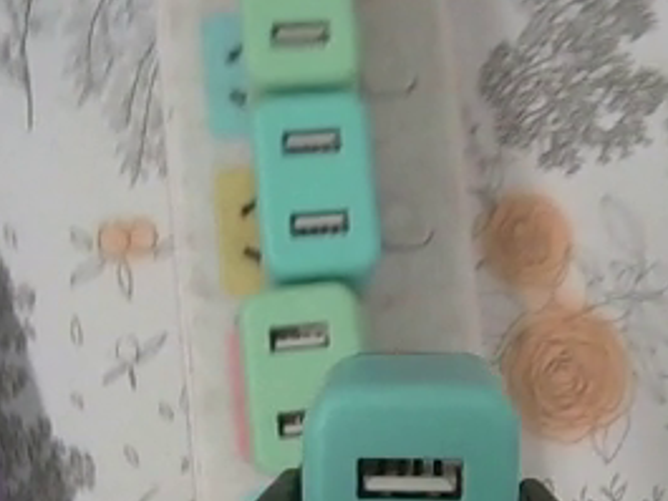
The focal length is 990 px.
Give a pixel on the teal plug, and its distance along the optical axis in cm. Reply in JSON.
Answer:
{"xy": [404, 431], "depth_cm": 11.5}

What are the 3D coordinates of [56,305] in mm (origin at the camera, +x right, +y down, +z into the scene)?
(-77, 16, 287)

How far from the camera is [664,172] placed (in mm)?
301

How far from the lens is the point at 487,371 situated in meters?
0.128

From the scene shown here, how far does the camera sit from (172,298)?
28.8 centimetres

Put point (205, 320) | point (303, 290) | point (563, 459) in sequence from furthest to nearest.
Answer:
point (563, 459), point (205, 320), point (303, 290)

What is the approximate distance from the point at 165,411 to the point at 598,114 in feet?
0.515

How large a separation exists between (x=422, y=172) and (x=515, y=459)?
158mm

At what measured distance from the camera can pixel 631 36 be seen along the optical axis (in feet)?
1.017

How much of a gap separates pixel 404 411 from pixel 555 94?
0.209 meters

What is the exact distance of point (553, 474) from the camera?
28.0cm

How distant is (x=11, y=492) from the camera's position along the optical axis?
0.276 meters

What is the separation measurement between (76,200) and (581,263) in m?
0.148

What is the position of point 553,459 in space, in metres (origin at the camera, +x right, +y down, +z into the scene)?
(0.064, 0.061, 0.281)

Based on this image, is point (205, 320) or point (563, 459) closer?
point (205, 320)

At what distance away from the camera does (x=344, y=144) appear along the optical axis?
0.721 feet

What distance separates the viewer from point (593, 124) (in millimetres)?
303

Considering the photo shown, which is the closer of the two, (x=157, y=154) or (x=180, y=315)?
(x=180, y=315)
